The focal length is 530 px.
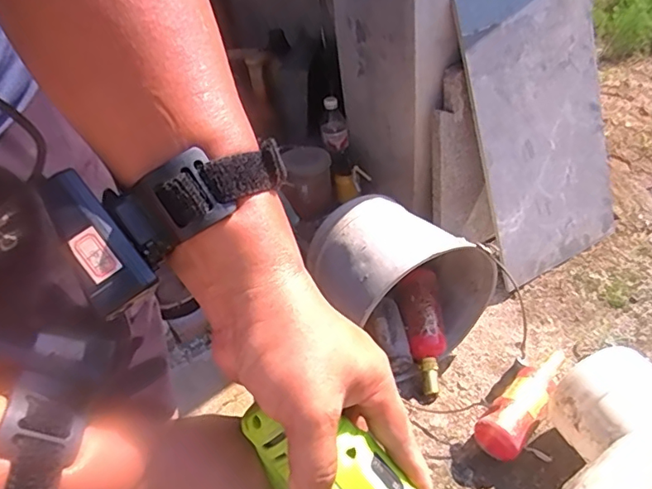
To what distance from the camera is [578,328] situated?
3.323 feet

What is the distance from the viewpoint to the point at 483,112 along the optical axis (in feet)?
3.328

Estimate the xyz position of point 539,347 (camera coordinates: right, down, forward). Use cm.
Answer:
(42.3, 20.4, 101.0)

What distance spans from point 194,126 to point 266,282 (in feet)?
0.270

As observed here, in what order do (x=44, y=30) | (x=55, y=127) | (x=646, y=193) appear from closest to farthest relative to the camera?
(x=44, y=30) → (x=55, y=127) → (x=646, y=193)

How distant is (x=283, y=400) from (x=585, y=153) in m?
1.097

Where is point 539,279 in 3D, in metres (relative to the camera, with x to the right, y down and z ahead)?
(0.472, 0.077, 1.132)

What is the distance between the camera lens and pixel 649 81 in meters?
1.669

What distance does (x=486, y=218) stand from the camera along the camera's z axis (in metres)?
1.140

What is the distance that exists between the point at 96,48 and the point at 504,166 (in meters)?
0.923

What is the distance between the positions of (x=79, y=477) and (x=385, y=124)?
1007 mm

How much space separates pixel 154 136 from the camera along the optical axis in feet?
0.856

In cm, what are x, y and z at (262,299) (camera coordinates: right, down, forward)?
(-3.0, 2.8, 26.5)

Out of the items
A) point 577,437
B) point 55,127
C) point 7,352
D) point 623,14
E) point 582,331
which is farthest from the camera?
point 623,14

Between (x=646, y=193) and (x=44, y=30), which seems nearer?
(x=44, y=30)

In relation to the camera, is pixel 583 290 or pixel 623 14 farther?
pixel 623 14

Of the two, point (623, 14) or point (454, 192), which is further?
point (623, 14)

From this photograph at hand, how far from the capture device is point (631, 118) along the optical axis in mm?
1515

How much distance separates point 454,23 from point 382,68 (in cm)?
16.9

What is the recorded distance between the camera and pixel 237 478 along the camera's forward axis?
29.6 centimetres

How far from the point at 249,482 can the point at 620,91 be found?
5.854 ft

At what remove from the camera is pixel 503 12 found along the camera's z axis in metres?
1.019

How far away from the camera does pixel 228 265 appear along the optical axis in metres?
0.268
